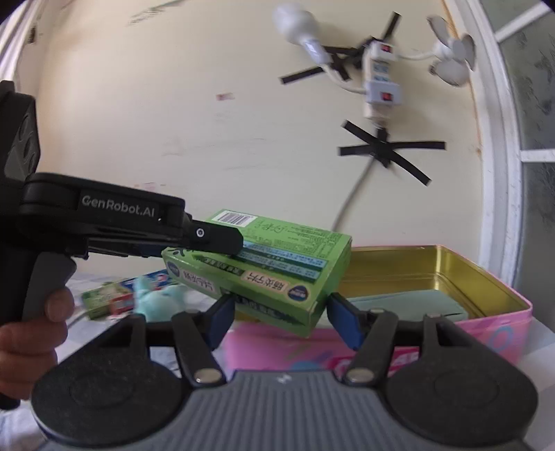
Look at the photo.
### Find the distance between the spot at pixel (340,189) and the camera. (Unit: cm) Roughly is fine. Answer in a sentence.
Seen from the camera, the spot at pixel (340,189) lies at a depth of 48 centimeters.

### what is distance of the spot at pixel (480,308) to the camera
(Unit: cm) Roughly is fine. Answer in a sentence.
From the viewpoint of this photo, the spot at pixel (480,308) is 26 centimeters away.

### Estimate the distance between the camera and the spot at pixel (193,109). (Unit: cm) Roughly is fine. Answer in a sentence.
From where the picture was taken, the spot at pixel (193,109) is about 47 centimeters away.

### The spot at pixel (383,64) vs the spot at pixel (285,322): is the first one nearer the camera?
No

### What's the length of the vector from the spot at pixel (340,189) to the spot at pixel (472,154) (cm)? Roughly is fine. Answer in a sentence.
The real-world distance between the spot at pixel (340,189) and the spot at pixel (472,154) is approximately 32 centimeters.

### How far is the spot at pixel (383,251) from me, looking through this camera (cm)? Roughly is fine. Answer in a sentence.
The camera sees the spot at pixel (383,251) at a depth of 46 centimeters.

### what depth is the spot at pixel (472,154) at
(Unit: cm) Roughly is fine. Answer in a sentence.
The spot at pixel (472,154) sits 43 centimeters from the camera.

